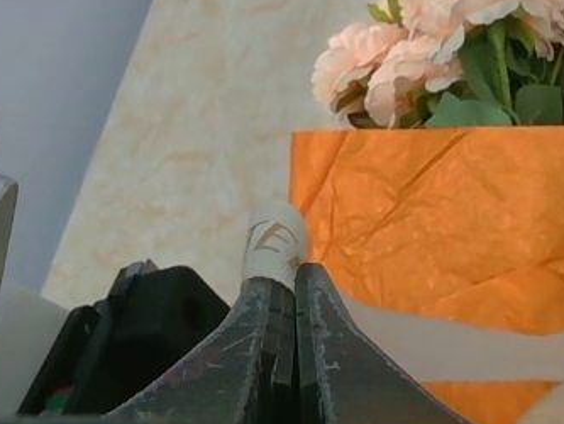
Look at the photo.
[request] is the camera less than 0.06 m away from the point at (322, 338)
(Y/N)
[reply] N
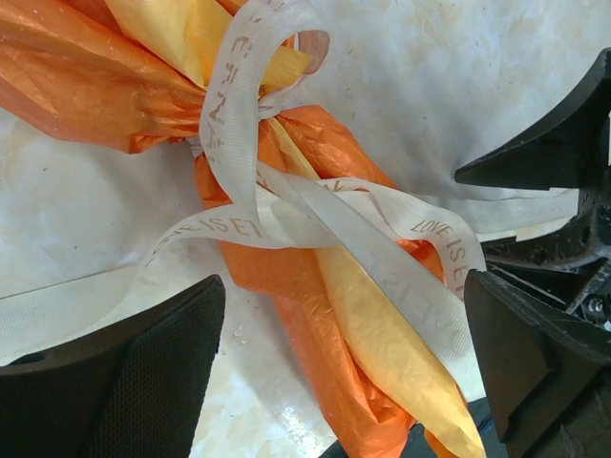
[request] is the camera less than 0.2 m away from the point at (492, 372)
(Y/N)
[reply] Y
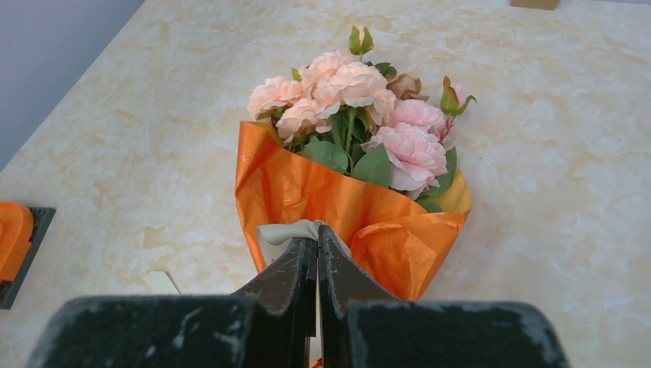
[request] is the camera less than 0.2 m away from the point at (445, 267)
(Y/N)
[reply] N
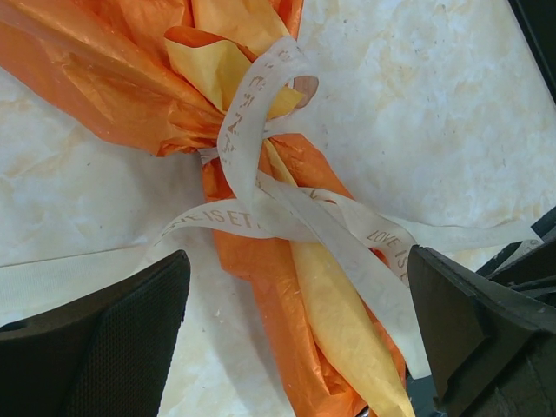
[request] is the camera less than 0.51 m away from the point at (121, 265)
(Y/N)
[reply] Y
